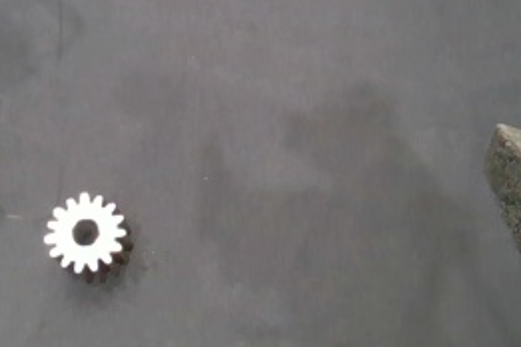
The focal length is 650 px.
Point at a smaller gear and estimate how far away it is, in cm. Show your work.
Position in the image: (90, 242)
Opposite edges: (55, 217), (127, 256)
Span in pixels = √((127 - 55)² + (256 - 217)²) = 82 px
Physical span ≈ 4.4 cm
Depth = focal length · physical span / span in pixels = 650 · 4.4 / 82 = 34.9 cm
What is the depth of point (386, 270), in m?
0.342
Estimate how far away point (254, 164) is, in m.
0.369
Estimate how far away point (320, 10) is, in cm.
39.8
